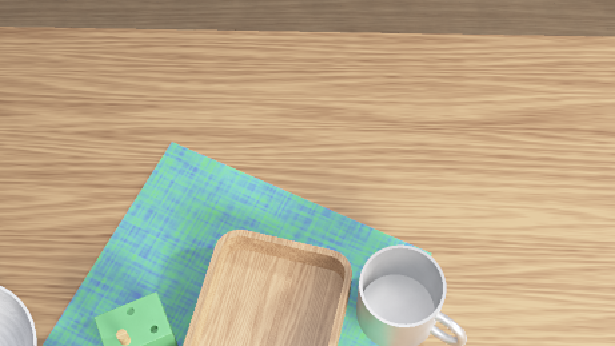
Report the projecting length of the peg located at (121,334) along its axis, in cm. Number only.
1.9
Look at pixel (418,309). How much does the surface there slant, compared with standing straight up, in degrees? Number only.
90
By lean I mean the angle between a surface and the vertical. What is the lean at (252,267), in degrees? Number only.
90
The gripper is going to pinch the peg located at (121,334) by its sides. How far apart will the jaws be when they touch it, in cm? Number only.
1.1
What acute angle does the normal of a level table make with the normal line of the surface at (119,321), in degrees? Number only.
1
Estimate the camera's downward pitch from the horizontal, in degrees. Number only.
62
